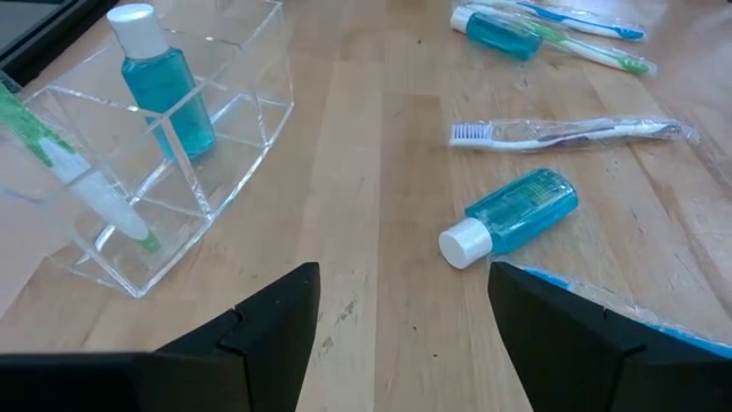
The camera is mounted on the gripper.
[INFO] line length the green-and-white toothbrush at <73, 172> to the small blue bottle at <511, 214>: 223 mm.
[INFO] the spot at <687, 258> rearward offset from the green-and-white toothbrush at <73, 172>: 45 mm.
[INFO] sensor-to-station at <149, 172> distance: 249 mm.
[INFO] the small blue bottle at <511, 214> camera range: 209 mm.
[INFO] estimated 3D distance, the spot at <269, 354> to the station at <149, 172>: 229 mm.
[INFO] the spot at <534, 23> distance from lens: 382 mm.
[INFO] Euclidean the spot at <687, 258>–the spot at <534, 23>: 278 mm.
